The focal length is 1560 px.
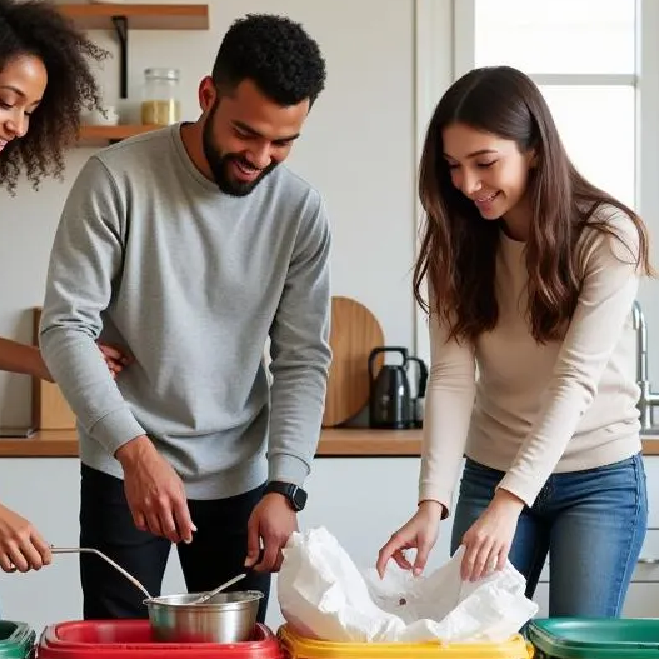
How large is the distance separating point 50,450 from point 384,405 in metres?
0.86

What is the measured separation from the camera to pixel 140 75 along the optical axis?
12.7 ft

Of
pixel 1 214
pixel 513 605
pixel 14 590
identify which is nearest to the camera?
pixel 513 605

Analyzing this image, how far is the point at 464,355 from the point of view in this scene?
2.51 metres

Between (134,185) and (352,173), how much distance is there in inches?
62.2

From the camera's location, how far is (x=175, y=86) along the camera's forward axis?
12.4 ft

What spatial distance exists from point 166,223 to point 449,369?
0.51 m

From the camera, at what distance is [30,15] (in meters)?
2.32

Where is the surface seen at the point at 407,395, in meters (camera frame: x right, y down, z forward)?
(0.19, 0.16, 3.74)

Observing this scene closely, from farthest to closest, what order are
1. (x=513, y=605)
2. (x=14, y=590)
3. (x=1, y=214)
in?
1. (x=1, y=214)
2. (x=14, y=590)
3. (x=513, y=605)

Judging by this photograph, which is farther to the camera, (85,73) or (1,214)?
(1,214)

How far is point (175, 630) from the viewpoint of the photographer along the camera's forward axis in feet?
7.07

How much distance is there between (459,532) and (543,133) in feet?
2.11

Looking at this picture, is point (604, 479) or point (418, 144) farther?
point (418, 144)

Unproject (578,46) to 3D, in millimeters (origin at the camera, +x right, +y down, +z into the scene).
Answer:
(616, -698, 3949)

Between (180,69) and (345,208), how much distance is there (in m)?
0.53

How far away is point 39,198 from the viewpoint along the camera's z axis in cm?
383

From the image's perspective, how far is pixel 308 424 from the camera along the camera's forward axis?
2.43m

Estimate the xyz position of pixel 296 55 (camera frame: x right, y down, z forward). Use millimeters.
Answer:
(-45, -374, 2171)

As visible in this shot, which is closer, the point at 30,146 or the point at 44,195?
the point at 30,146

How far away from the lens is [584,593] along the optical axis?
7.92 ft

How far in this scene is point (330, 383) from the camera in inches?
150

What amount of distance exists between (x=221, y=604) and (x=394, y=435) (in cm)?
135
